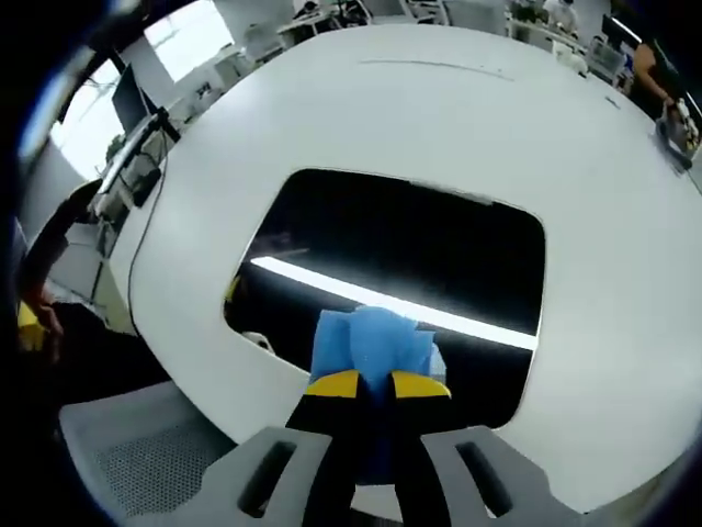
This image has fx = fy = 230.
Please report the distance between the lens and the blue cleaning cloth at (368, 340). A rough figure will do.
0.11 m
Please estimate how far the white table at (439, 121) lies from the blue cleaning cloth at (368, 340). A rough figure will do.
0.23 m
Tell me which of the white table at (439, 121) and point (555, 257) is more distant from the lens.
The white table at (439, 121)
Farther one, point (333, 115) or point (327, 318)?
Point (333, 115)
